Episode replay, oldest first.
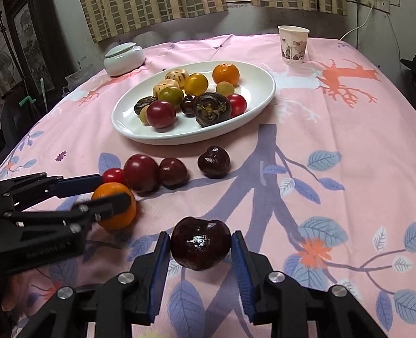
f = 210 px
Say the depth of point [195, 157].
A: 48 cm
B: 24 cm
B: 24 cm
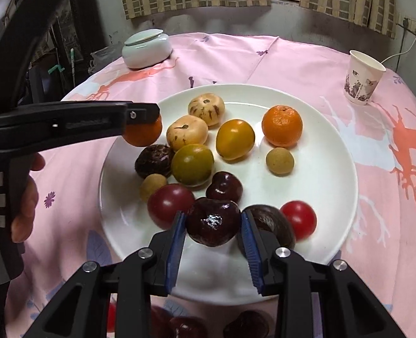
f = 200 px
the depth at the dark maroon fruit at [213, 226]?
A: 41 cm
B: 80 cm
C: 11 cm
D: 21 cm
C: 11 cm
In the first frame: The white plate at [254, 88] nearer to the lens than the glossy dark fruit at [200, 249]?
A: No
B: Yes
A: No
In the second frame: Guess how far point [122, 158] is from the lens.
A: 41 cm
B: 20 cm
B: 20 cm
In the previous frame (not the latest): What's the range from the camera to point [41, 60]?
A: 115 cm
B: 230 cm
A: 115 cm
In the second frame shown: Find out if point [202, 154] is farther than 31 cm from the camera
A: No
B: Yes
A: No
